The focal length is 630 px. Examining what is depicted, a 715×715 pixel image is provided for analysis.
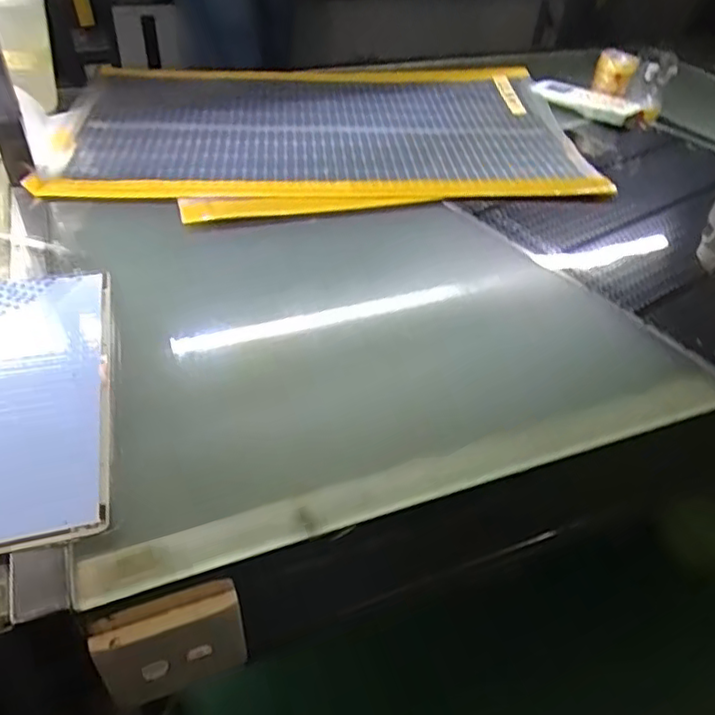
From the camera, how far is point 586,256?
111.2 centimetres

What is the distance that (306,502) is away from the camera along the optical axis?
0.392 meters

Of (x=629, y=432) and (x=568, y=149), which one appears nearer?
(x=629, y=432)

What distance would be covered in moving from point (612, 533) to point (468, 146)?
89.7 cm

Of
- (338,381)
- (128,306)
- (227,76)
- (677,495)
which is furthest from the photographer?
(677,495)

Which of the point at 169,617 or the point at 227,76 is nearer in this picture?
the point at 169,617

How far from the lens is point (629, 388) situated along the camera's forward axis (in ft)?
1.632

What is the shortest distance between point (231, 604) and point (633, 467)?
3.564 feet

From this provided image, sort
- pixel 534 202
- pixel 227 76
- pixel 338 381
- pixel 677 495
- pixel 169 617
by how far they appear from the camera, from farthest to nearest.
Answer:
1. pixel 677 495
2. pixel 227 76
3. pixel 534 202
4. pixel 338 381
5. pixel 169 617

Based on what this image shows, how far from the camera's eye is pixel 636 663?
1.288m

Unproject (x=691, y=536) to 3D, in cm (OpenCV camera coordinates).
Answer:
(66.6, 35.7, 125.0)

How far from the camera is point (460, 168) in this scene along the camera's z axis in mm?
747

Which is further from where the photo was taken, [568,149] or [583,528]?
[583,528]

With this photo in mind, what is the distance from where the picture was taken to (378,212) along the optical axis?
66.3cm

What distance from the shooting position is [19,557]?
13.90 inches

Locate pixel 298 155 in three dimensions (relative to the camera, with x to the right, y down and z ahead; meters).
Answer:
(-0.068, -0.234, 0.728)

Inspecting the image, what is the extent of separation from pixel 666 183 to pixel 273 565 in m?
0.847

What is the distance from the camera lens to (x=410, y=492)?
404 mm

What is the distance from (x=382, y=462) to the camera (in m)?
0.420

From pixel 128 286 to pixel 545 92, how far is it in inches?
25.14

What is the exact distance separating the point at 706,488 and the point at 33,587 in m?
1.241

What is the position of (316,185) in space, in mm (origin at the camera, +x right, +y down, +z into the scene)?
(-44, -186, 680)

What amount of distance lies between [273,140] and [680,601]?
118.0cm
